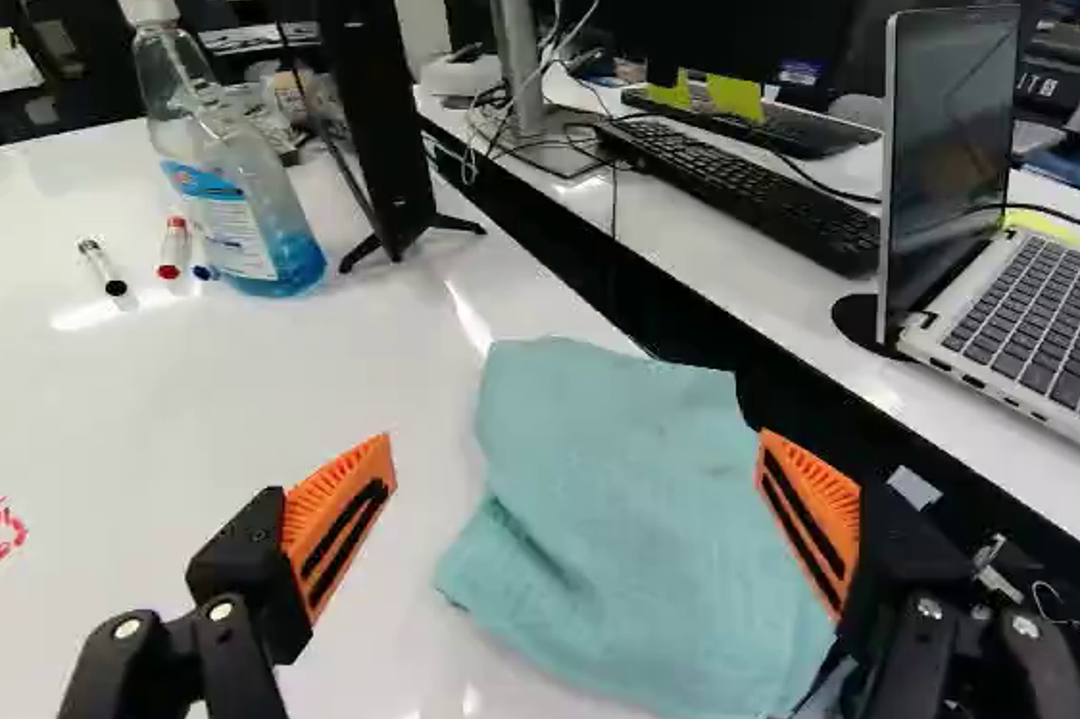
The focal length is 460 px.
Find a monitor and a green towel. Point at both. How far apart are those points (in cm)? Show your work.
Monitor: at (350, 39), depth ≈ 29.7 cm
Green towel: at (637, 529), depth ≈ 22.3 cm
Offset across the image ≈ 33.9 cm
Depth offset = 29.7 − 22.3 = 7.4 cm
Total distance = √(offset across the image² + depth offset²) = √(33.9² + 7.4²) = 34.7 cm
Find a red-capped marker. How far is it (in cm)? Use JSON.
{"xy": [175, 247], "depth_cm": 47.1}
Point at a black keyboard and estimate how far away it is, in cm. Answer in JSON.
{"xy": [756, 181], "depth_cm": 54.5}
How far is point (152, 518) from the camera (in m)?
0.26
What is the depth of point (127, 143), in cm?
74.9
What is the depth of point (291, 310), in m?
0.41
